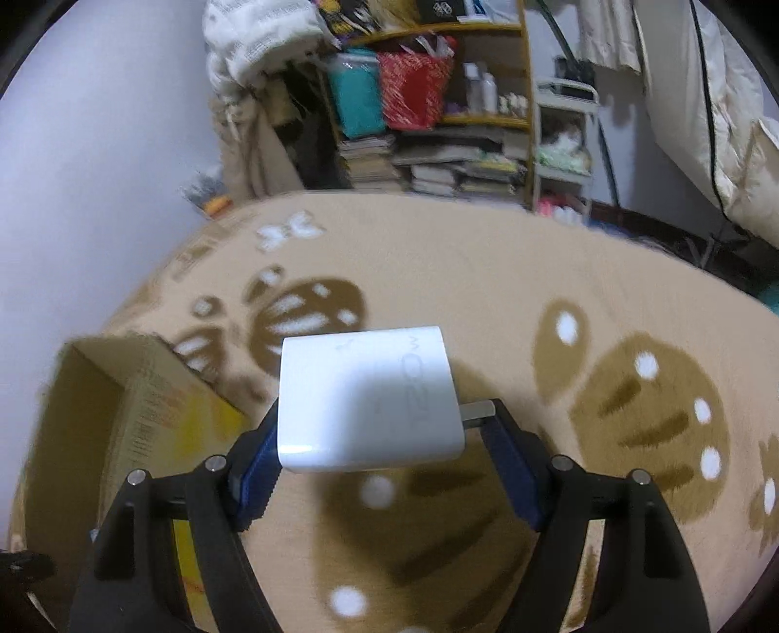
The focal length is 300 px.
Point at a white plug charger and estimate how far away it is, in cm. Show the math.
Location: (367, 394)
Edges: (278, 407), (455, 394)
Apparent size = √((455 − 278)² + (407 − 394)²) = 177 px
True size ≈ 6.0 cm
Depth = focal length × true size / apparent size = 300 × 6.0 / 177 = 10.2 cm
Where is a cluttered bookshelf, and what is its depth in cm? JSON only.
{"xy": [438, 97], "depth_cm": 67.0}
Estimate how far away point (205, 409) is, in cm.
15.7
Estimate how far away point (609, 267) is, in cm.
24.4
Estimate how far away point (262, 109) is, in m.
0.81
